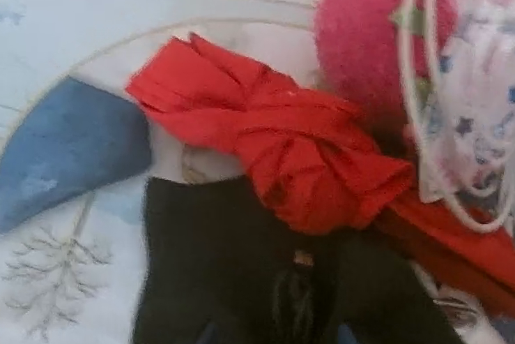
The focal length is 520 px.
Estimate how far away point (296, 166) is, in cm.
17.8
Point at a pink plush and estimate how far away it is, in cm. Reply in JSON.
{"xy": [357, 34], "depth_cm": 19.4}
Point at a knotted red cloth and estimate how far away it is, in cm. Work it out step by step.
Position in the image: (318, 172)
Edges: (311, 233), (378, 148)
Size in the image = sqrt((378 - 311)^2 + (233 - 148)^2) = 108 px
Physical size: about 4.0 cm
Distance from the camera = focal length * physical size / size in the image = 520 * 4.0 / 108 = 19.3 cm
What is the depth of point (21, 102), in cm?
22.1
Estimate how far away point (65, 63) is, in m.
0.237
